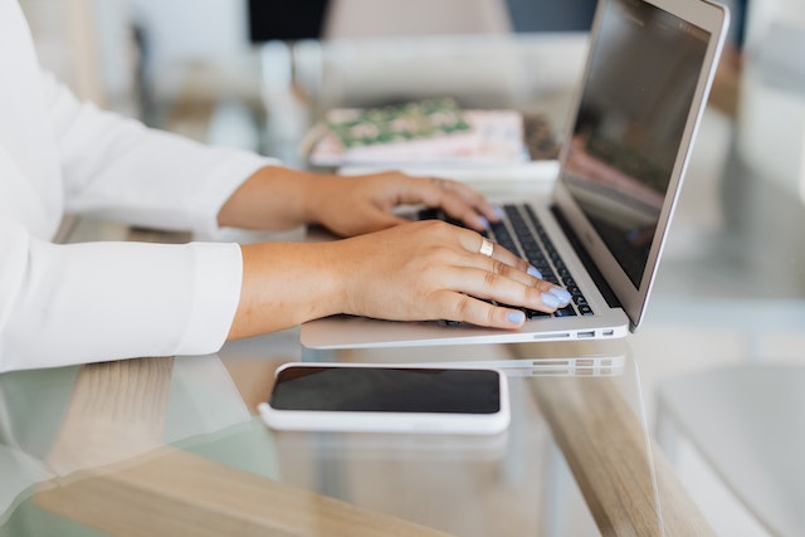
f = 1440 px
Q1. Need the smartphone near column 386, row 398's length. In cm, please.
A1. 14.2cm

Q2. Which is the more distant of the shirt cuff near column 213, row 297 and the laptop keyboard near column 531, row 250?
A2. The laptop keyboard

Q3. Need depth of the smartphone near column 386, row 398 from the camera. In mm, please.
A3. 823mm

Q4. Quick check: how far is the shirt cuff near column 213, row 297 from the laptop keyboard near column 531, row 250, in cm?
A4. 25.5cm

